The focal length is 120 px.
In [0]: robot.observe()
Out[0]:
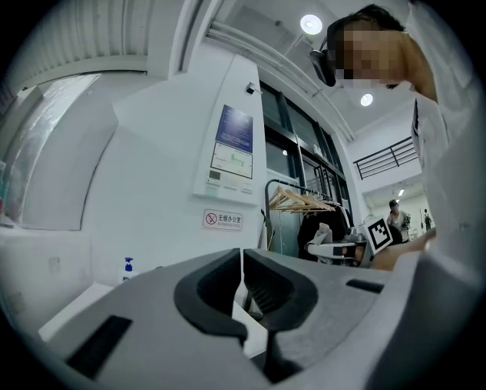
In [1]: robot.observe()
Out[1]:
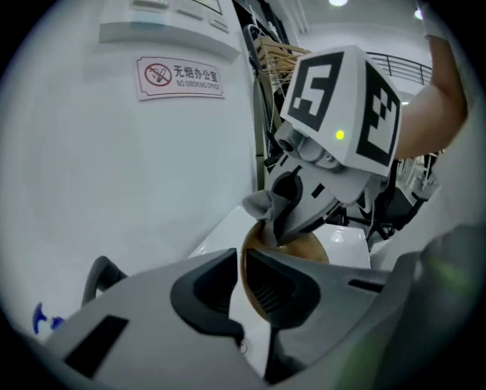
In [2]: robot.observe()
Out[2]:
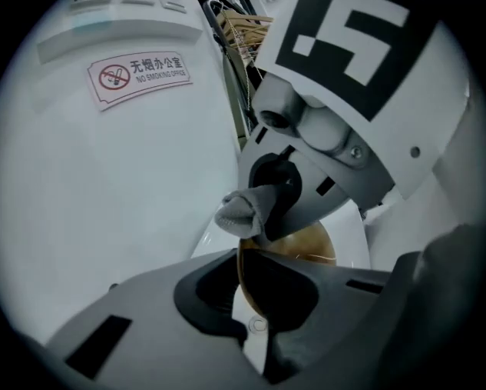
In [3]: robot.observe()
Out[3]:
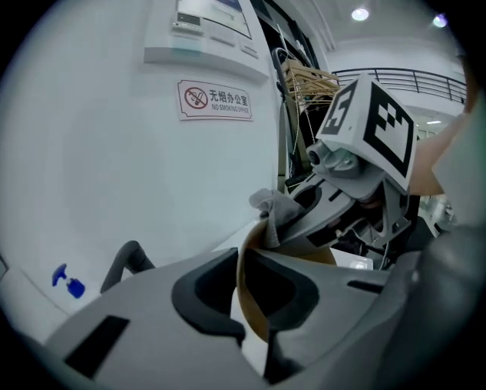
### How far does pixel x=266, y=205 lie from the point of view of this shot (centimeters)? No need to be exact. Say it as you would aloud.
Eleven centimetres.

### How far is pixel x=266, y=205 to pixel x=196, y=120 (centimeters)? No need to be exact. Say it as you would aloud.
Twenty-eight centimetres.

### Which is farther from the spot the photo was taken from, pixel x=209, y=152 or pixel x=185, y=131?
Pixel x=209, y=152.

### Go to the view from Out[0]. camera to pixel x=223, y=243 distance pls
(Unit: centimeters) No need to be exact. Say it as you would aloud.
Sixty-five centimetres.

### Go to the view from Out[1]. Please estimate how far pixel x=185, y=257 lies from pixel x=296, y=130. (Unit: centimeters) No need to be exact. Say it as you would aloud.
Thirty-six centimetres.

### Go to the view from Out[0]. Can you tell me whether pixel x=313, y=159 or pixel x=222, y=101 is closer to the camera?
Pixel x=222, y=101.

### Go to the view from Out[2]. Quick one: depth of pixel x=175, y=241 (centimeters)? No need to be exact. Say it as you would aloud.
Twenty-five centimetres.

